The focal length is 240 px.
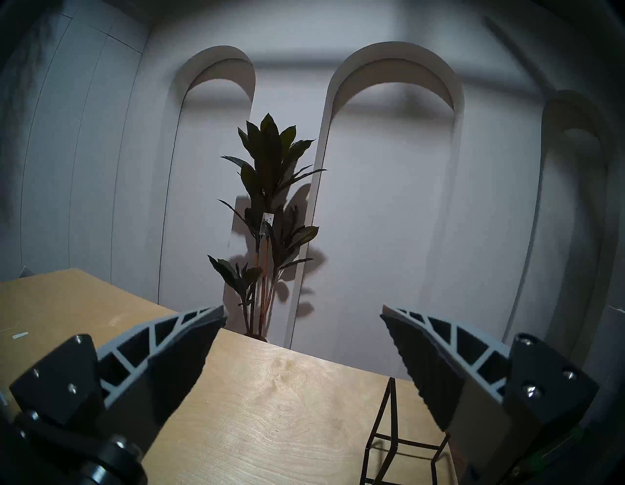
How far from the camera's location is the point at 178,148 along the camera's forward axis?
1.857 meters

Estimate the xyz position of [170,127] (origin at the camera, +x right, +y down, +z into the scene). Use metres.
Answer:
(-1.123, -0.922, 1.777)

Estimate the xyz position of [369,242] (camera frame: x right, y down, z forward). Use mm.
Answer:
(397, 7, 1548)

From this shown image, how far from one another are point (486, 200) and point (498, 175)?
0.517 feet

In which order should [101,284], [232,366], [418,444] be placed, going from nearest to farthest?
[418,444] → [232,366] → [101,284]

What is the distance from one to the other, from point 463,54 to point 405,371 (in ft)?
6.640

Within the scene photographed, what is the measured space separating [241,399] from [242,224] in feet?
4.174

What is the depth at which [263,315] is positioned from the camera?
1478 mm

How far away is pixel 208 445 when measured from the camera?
0.279m

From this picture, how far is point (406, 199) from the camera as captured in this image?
147.0 cm

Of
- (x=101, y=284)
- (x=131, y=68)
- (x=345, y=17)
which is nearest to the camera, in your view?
(x=101, y=284)

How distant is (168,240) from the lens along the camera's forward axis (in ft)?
6.369

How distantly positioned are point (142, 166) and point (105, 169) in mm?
330

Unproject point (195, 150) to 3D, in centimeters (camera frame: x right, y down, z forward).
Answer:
(-90.6, -72.3, 181.4)

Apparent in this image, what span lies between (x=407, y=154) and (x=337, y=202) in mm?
534

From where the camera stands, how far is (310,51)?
1368 mm

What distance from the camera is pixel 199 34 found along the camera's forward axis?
1546 mm

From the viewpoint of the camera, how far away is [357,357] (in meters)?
1.610

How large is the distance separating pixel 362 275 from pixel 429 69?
1.432 meters

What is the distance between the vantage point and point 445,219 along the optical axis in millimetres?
1290

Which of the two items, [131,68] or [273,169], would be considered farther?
[131,68]

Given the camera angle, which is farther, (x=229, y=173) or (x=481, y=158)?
(x=229, y=173)

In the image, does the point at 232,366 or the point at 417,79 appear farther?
the point at 417,79
